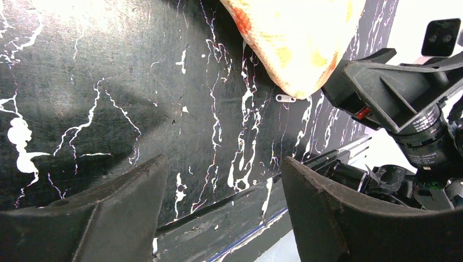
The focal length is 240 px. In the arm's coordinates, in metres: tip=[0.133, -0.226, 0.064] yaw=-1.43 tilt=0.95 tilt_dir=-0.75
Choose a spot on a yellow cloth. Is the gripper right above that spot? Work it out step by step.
Yellow cloth: pixel (298, 32)
Where the gripper would land: (176, 141)
Offset right in the picture ≈ 0.081 m
Offset up in the picture ≈ 0.079 m
Picture right, in the arm's axes = (cos(yaw), sin(yaw)) = (cos(-1.43), sin(-1.43)) = (0.140, -0.990)
Picture up, in the arm's axes = (-sin(yaw), cos(yaw)) = (0.990, 0.140)
Move = offset right · picture right + offset up · picture up = 0.081 · (0.140, -0.990) + 0.079 · (0.990, 0.140) = (0.090, -0.069) m
New position = tip + move = (0.133, -0.226) + (0.090, -0.069) = (0.223, -0.295) m
Length of the move = √(0.090² + (-0.069)²) = 0.113 m
Lined up (within 0.02 m)? 0.113 ≥ 0.02, so no
